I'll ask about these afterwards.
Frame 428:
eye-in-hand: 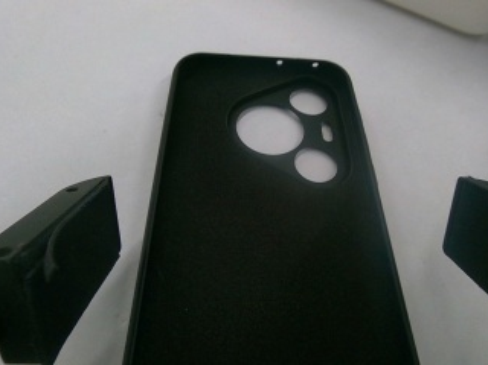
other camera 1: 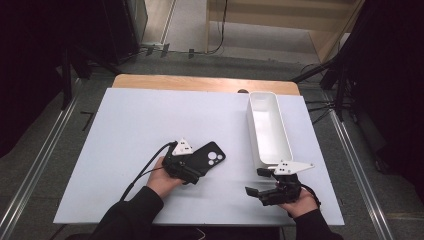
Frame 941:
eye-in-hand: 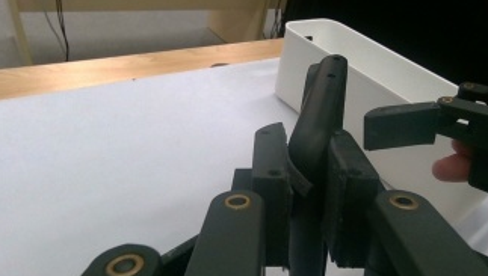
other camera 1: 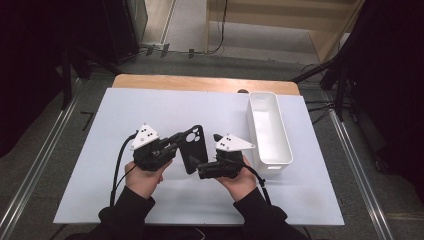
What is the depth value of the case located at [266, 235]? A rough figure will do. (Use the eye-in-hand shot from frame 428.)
113mm
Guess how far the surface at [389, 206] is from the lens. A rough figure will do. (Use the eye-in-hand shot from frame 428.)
128mm
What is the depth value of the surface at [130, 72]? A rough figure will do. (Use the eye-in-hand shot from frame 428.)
156mm
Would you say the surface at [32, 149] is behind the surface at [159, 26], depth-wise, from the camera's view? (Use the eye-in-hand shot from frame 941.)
no
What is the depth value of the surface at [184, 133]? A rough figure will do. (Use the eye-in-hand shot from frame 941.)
348mm
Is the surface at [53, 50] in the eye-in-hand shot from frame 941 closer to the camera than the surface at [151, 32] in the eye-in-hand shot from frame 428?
no
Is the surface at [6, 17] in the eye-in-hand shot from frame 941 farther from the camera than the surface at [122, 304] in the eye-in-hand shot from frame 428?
yes
